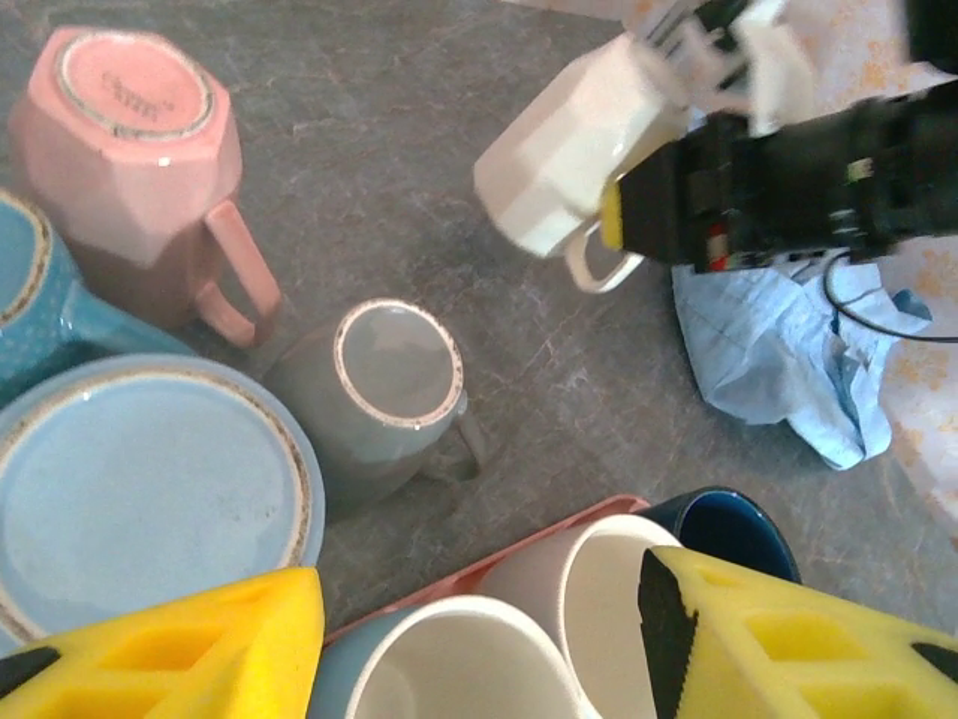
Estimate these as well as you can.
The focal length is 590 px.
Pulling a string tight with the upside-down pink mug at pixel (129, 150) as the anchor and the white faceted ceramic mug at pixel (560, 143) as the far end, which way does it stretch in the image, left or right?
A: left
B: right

B

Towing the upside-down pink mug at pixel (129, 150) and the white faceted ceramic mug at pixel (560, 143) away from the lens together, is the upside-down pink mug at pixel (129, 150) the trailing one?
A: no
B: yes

B

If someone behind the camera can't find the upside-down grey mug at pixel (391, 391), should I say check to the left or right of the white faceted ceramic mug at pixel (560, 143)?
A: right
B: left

B

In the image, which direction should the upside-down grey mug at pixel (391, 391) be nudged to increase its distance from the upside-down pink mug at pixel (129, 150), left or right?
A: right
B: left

A

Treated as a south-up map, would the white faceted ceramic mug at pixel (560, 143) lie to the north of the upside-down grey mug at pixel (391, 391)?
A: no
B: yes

A

